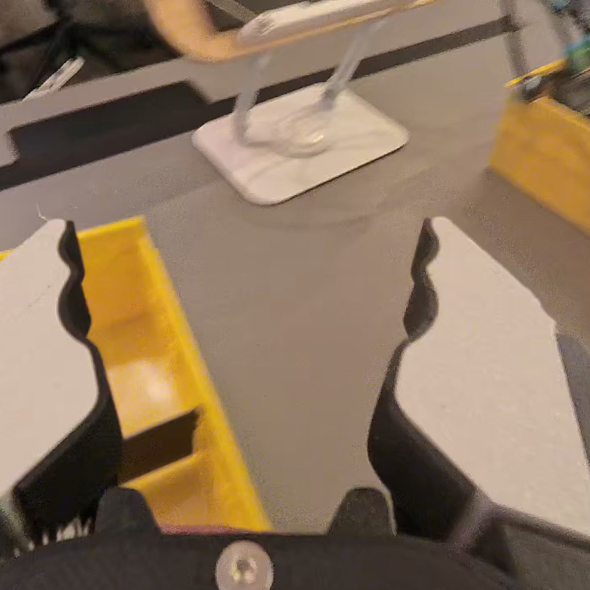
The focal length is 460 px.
Checking: how far is pixel (x=14, y=304) from my camera right now? Answer in a sentence. The camera depth at pixel (x=14, y=304) is 0.086 m.
depth from camera for pixel (x=187, y=347)
Answer in a sentence. The distance between the lens and pixel (x=187, y=347) is 0.267 m.
Are the camera and pixel (x=511, y=117) separated by more than 1 m? No.
